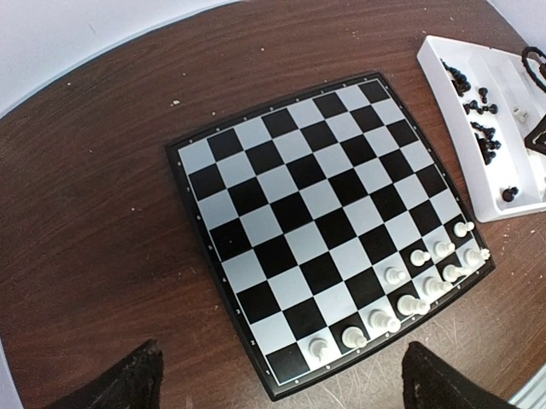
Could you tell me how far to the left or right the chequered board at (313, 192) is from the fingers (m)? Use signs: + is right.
0.029
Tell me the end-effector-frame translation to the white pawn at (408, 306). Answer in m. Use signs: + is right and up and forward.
0.115, -0.090, 0.120
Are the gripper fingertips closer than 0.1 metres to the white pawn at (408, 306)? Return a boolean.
false
